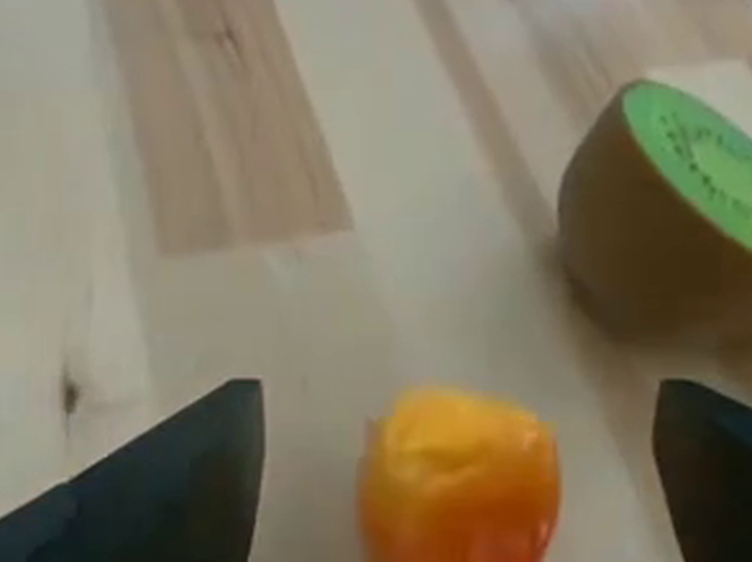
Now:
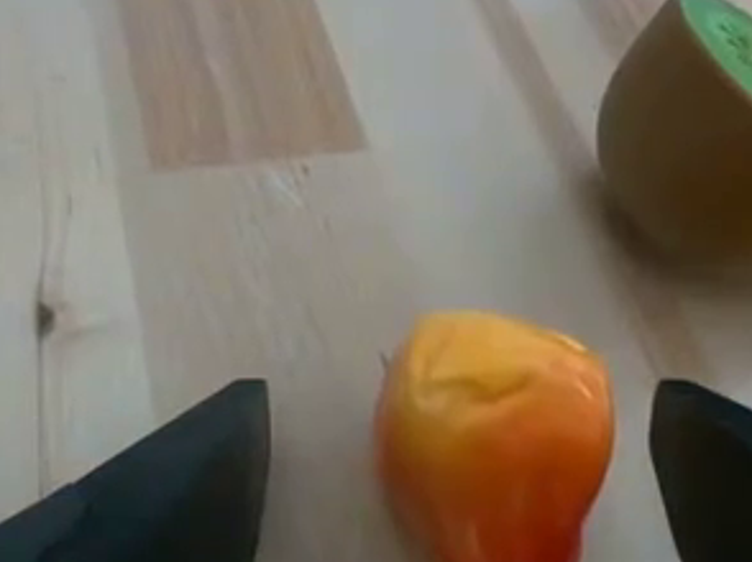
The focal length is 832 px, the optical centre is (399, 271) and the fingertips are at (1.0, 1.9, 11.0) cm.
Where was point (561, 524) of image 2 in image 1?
out of view
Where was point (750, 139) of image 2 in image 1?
[680, 227]
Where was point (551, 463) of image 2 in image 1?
[507, 521]
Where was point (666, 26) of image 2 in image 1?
[611, 123]
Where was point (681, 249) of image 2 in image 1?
[633, 317]
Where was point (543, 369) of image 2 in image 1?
[499, 441]
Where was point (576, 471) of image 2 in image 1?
[529, 528]
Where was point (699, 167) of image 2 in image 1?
[641, 250]
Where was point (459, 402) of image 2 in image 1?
[425, 471]
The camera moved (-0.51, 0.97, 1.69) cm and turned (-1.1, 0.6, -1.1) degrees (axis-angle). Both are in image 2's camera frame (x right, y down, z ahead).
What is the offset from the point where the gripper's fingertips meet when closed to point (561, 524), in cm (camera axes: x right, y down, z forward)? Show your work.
In image 1: out of view, so can't triangulate
Depth ≈ 9.5 cm
Right of the camera = (x - centre x) × depth / focal length = (561 - 399) × 9.5 / 832 = 1.8 cm
Down from the camera = (y - centre y) × depth / focal length = (524 - 271) × 9.5 / 832 = 2.9 cm
Offset = (right, down, depth) - fingertips = (1.8, 2.9, 9.5) - (1.0, 1.9, 11.0) = (0.8, 1.0, -1.5) cm
Between the fingers? yes
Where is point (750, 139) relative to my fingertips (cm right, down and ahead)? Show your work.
In image 1: (680, 227)
Lens distortion: small
Without the rotation = (680, 227) rotated by (1.1, -0.6, 1.1) degrees = (672, 216)
Parallax in x = 672 - 750 = -78 px
Pixels from centre = 672 - 399 = 273 px
Depth = (focal length × move right - pixels from centre × move ahead) / parallax = (832 × (-0.51) - 273 × 1.69) / (-78) = (-424.32 - 461.37) / (-78) = -885.69 / (-78) = 11.4 cm
Right of the camera = (x - centre x) × depth / focal length = (750 - 399) × 11.4 / 832 = 4.8 cm
Down from the camera = (y - centre y) × depth / focal length = (139 - 271) × 11.4 / 832 = -1.8 cm
Offset = (right, down, depth) - fingertips = (4.8, -1.8, 11.4) - (1.0, 1.9, 11.0) = (3.8, -3.7, 0.4) cm
Between the fingers? no
